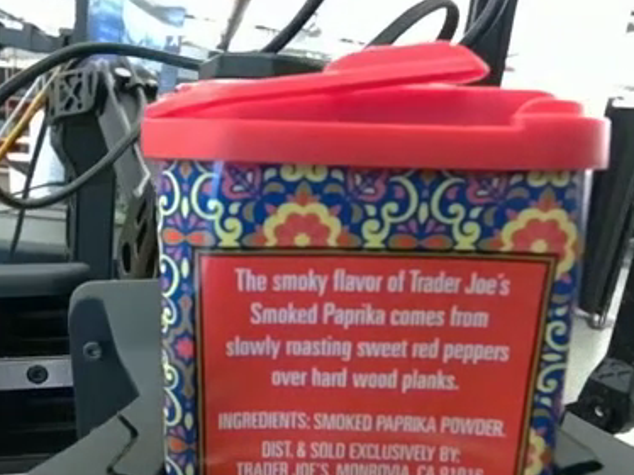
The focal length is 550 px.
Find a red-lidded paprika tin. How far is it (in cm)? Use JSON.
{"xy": [370, 187], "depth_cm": 5.2}
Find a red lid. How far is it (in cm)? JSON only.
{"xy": [380, 112], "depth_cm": 5.4}
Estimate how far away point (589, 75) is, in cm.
382.5
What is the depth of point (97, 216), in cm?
49.6
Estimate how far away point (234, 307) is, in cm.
5.5
